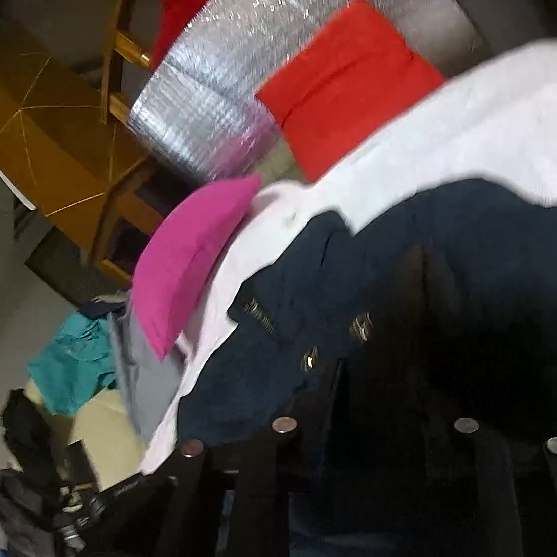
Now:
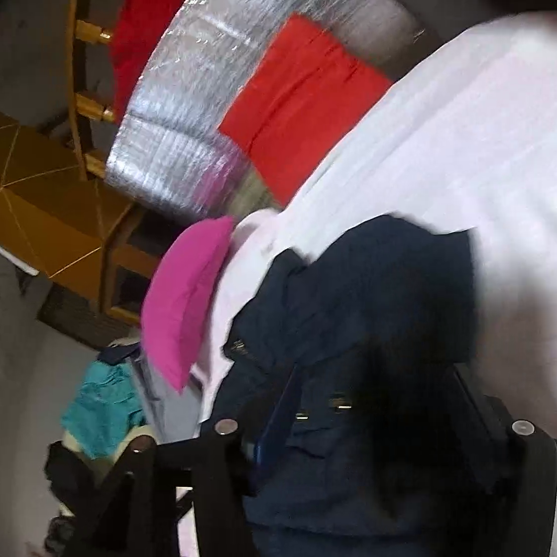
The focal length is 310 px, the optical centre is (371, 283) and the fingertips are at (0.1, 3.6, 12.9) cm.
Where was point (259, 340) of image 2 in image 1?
[283, 300]
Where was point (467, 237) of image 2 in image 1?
out of view
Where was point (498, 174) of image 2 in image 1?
out of view
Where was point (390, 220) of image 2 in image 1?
[481, 184]
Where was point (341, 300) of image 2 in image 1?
[407, 261]
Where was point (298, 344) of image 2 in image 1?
[338, 306]
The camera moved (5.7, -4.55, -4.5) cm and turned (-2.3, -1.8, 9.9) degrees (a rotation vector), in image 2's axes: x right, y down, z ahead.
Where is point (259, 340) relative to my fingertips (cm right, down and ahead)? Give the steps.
Match in image 1: (283, 300)
Lens distortion: too large to triangulate
Depth by eye ~ 35.6 cm
Right of the camera ~ -13.7 cm
Down from the camera ~ 7.0 cm
Offset = (right, down, depth) - fingertips = (-13.7, 7.0, 35.6) - (0.1, 3.6, 12.9) = (-13.8, 3.4, 22.7) cm
Would closing now pinch that exact spot? no
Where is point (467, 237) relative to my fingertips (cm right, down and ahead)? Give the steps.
Match in image 1: out of view, so can't triangulate
Depth by eye ~ 20.5 cm
Right of the camera ~ 6.6 cm
Down from the camera ~ -3.2 cm
Offset = (right, down, depth) - fingertips = (6.6, -3.2, 20.5) - (0.1, 3.6, 12.9) = (6.5, -6.8, 7.6) cm
Would closing now pinch that exact spot? no
